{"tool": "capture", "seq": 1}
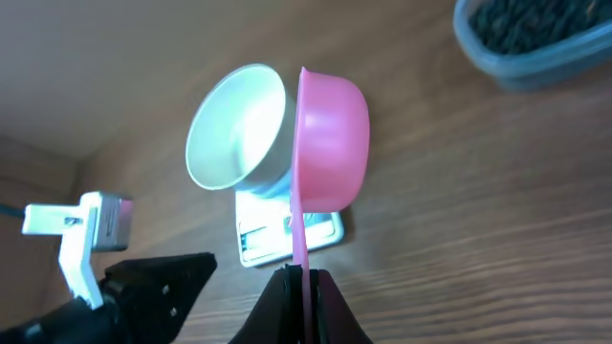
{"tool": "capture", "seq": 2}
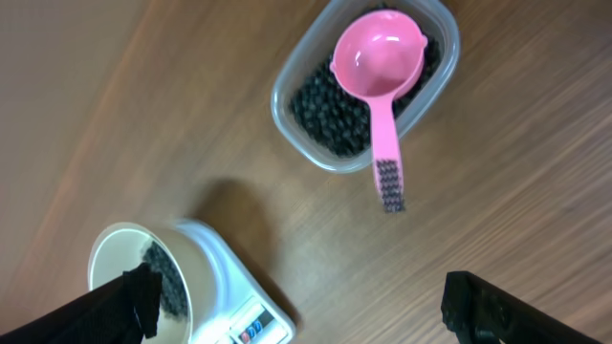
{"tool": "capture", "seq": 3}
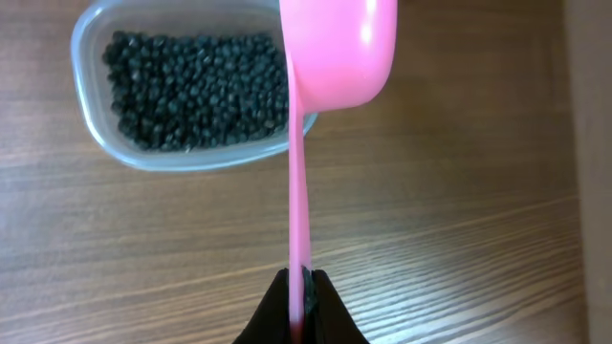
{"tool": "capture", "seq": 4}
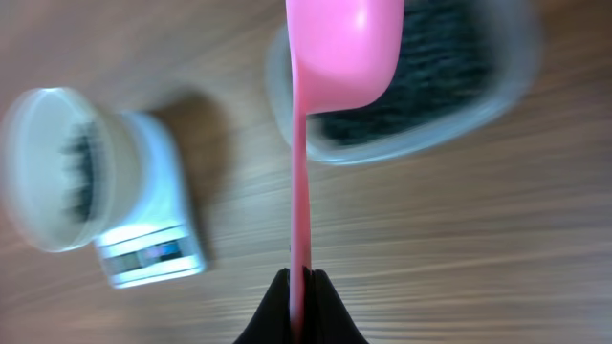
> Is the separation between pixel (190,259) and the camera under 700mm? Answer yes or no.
Yes
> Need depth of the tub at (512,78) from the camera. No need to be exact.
176mm
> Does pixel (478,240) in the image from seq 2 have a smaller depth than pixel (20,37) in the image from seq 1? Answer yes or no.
Yes
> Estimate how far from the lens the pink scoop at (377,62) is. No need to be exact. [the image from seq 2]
271mm
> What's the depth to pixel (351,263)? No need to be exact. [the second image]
347mm
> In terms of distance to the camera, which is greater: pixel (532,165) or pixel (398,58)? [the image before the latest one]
Pixel (532,165)
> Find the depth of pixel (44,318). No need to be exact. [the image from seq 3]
249mm
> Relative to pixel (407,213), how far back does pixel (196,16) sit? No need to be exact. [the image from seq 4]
80mm
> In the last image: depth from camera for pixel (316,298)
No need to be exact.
72mm
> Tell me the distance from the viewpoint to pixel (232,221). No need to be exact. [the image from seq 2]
410mm
